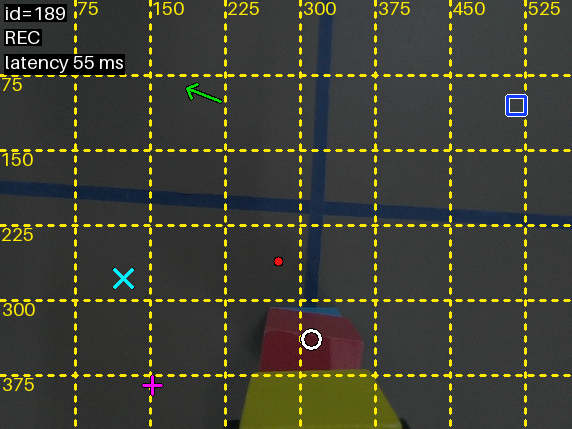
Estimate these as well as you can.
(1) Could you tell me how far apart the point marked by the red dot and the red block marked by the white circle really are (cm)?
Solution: 9.8 centimetres
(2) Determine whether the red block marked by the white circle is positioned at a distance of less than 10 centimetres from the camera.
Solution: No
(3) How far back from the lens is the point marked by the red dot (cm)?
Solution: 30.2 centimetres
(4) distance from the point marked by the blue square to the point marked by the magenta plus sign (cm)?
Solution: 33.6 centimetres
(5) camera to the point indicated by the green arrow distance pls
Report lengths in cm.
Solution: 29.9 centimetres
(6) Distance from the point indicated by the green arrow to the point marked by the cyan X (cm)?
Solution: 14.5 centimetres
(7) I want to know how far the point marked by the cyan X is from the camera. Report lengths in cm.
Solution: 30.1 centimetres
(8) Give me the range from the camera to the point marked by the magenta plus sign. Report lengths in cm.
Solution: 30.2 centimetres
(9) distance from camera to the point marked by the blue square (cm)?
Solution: 30.3 centimetres
